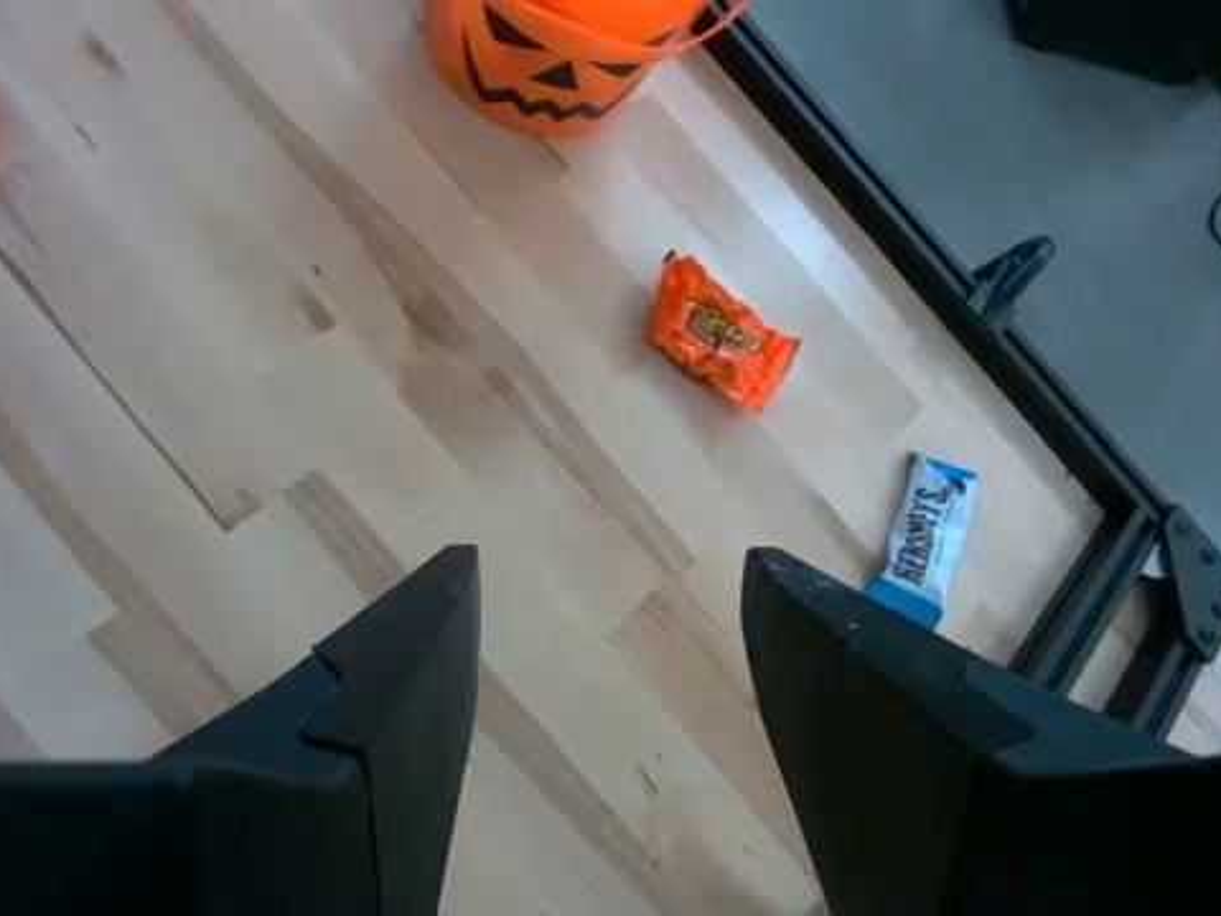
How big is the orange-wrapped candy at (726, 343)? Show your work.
Actual size ≈ 7.1 cm
Opposite edges: (660, 292), (779, 384)
Size in pixels = √((779 - 660)² + (384 - 292)²) = 150 px
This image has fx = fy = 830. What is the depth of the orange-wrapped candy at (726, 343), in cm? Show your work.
Depth = focal length × actual size / size in pixels = 830 × 7.1 / 150 = 39.3 cm
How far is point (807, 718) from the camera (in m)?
0.085
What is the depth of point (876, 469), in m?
0.412
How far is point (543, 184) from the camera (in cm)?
39.9
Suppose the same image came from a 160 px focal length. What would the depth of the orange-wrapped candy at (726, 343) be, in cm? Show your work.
Depth = focal length × actual size / size in pixels = 160 × 7.1 / 150 = 7.6 cm
